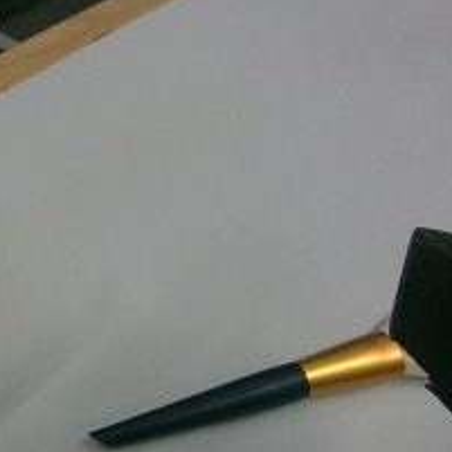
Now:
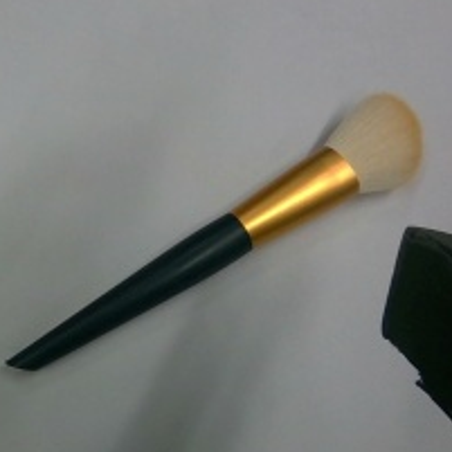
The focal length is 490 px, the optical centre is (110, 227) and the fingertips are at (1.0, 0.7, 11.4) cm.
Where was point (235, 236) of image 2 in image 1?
[297, 379]
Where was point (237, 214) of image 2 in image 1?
[301, 363]
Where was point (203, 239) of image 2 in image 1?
[270, 375]
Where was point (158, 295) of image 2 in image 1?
[225, 414]
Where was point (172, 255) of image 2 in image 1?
[243, 381]
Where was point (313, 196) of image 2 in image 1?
[365, 365]
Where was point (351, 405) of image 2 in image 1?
out of view
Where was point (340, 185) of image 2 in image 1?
[389, 362]
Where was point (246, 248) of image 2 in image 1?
[304, 393]
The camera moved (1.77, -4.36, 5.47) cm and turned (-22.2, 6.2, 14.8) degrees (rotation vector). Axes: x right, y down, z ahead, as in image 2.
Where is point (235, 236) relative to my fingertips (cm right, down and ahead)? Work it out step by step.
In image 1: (297, 379)
Lens distortion: small
With the camera's turn undone = (297, 379) rotated by (22.2, -6.2, -14.8) degrees = (241, 142)
Disparity in y = 142 - 236 = -94 px
Pixels from centre = 142 - 227 = -85 px
Depth = (focal length * move down - pixels from centre * move ahead) / disparity = (490 * (-4.36) - (-85) * 5.47) / (-94) = (-2136.4 - (-464.95)) / (-94) = -1671.45 / (-94) = 17.8 cm
Right of the camera = (x - centre x) * depth / focal length = (235 - 110) * 17.8 / 490 = 4.5 cm
Down from the camera = (y - centre y) * depth / focal length = (236 - 227) * 17.8 / 490 = 0.3 cm
From the fingertips = (right, down, depth) - fingertips = (4.5, 0.3, 17.8) - (1.0, 0.7, 11.4) = (3.5, -0.4, 6.4) cm
Would the fingertips close on that exact spot? no
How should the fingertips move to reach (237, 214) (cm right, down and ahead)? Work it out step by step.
In image 1: (301, 363)
Lens distortion: small
With the camera's turn undone = (301, 363) rotated by (22.2, -6.2, -14.8) degrees = (243, 126)
Disparity in y = 126 - 214 = -88 px
Pixels from centre = 126 - 227 = -101 px
Depth = (focal length * move down - pixels from centre * move ahead) / disparity = (490 * (-4.36) - (-101) * 5.47) / (-88) = (-2136.4 - (-552.47)) / (-88) = -1583.93 / (-88) = 18.0 cm
Right of the camera = (x - centre x) * depth / focal length = (237 - 110) * 18.0 / 490 = 4.7 cm
Down from the camera = (y - centre y) * depth / focal length = (214 - 227) * 18.0 / 490 = -0.5 cm
From the fingertips = (right, down, depth) - fingertips = (4.7, -0.5, 18.0) - (1.0, 0.7, 11.4) = (3.7, -1.2, 6.6) cm
Would the fingertips close on that exact spot? no
